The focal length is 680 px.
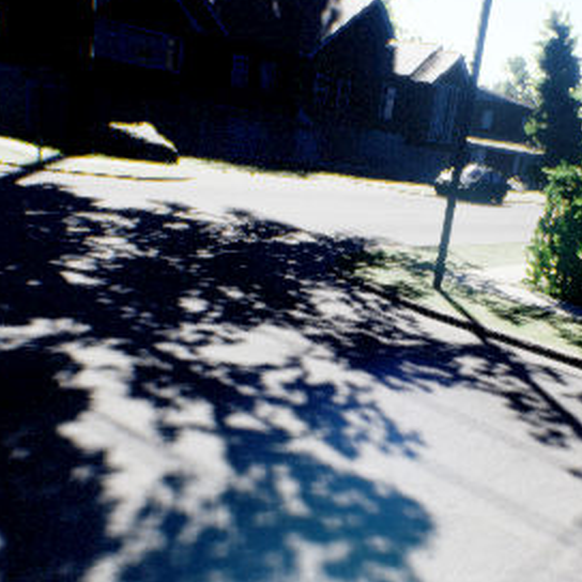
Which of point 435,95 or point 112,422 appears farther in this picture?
point 435,95

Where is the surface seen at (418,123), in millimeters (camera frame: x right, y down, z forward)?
(7936, -10181, 41594)

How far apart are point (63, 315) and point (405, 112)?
1448 inches

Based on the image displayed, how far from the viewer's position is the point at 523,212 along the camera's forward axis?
30.8 metres

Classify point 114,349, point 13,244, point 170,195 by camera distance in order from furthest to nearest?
point 170,195
point 13,244
point 114,349

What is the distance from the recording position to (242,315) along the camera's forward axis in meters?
8.79

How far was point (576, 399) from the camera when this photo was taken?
709 cm

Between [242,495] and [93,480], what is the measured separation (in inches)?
36.9

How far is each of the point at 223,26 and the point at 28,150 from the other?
17.5 meters

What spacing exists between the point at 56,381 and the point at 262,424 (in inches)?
70.2

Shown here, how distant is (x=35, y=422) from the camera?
17.9ft

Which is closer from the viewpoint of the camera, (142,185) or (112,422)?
(112,422)

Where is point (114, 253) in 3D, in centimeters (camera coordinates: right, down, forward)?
(-253, -53, 1119)

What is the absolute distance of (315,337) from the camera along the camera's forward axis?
8265mm

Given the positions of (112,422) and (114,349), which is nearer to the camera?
(112,422)

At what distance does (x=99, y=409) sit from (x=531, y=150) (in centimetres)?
5655

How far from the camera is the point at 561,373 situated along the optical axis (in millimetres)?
7940

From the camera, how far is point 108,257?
10.9 metres

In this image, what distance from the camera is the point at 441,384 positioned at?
7.11m

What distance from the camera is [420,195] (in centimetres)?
3086

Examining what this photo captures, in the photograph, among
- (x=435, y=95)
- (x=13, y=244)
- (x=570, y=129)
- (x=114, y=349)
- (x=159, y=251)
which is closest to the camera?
(x=114, y=349)

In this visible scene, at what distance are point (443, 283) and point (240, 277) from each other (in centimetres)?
357

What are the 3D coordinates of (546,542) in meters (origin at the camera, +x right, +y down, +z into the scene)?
(1.71, 1.69, 4.27)
